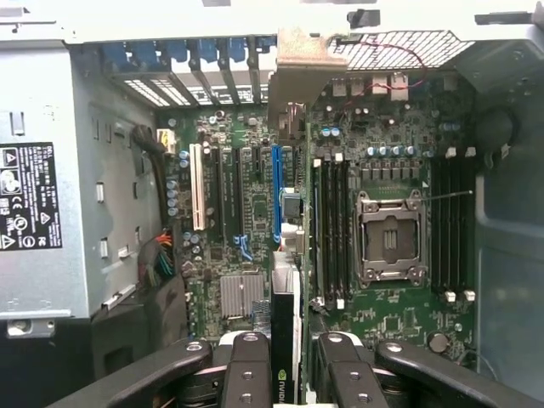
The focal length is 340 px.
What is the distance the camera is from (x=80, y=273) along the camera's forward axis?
0.204 meters

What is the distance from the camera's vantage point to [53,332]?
0.205 m

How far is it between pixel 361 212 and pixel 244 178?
0.126m

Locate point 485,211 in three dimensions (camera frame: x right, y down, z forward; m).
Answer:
(0.220, 0.003, 0.340)

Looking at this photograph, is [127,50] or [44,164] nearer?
[44,164]

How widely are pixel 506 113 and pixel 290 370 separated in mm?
306

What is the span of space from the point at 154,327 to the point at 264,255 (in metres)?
0.136

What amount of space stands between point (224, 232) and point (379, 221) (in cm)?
16.1

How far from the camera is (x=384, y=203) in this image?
346 millimetres

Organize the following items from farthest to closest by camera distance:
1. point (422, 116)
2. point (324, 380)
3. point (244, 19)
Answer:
point (422, 116), point (244, 19), point (324, 380)

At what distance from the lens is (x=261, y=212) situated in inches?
13.71

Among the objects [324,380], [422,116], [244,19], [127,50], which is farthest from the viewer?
[422,116]

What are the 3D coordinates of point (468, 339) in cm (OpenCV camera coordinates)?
(21.5, 14.3, 36.0)

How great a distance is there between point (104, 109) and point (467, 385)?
0.831 feet

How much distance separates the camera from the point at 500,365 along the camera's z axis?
0.321 metres

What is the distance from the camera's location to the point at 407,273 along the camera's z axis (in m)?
0.350

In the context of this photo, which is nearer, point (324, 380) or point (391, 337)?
point (324, 380)

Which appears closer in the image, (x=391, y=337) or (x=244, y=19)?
(x=244, y=19)

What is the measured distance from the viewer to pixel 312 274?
35.0 cm

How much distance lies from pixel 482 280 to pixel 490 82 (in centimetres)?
19.7

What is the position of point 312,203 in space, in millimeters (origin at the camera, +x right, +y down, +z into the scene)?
(42, -4, 345)

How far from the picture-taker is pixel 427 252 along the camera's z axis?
0.352 meters

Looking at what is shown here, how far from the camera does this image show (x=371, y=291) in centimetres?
35.5
